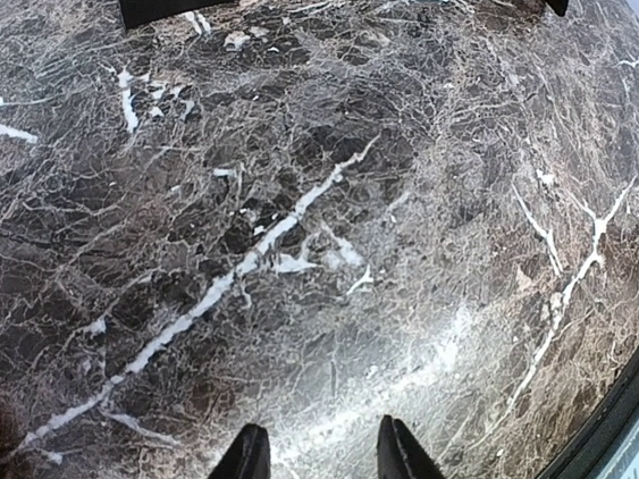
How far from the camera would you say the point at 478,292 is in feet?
0.685

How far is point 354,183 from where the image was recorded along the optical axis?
0.200 m

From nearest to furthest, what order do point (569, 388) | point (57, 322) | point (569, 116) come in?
point (57, 322) < point (569, 388) < point (569, 116)

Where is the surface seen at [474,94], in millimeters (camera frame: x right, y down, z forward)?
(105, -97, 237)

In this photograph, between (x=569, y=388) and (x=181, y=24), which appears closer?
(x=181, y=24)

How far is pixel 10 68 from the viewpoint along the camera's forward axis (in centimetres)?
16.1

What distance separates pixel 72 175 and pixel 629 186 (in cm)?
41.9

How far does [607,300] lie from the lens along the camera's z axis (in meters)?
0.240

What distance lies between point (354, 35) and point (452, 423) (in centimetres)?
23.6

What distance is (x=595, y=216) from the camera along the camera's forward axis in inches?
9.90

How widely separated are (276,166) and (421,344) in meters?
0.118

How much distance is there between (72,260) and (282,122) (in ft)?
0.413

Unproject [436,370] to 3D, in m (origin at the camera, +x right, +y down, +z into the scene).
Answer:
(0.062, 0.070, 0.193)

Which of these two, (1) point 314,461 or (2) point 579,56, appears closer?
(1) point 314,461

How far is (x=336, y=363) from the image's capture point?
0.181 metres

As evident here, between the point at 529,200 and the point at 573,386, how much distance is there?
0.439ft

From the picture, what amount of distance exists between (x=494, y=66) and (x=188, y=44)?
212mm

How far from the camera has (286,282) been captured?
18.2cm

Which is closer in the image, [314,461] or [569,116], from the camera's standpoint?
[314,461]

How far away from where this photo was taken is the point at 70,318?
152mm

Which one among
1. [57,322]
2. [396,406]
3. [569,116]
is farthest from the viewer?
[569,116]

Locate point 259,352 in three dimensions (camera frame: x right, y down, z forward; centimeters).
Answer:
(-2.7, 5.2, 17.3)

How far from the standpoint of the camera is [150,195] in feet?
0.565
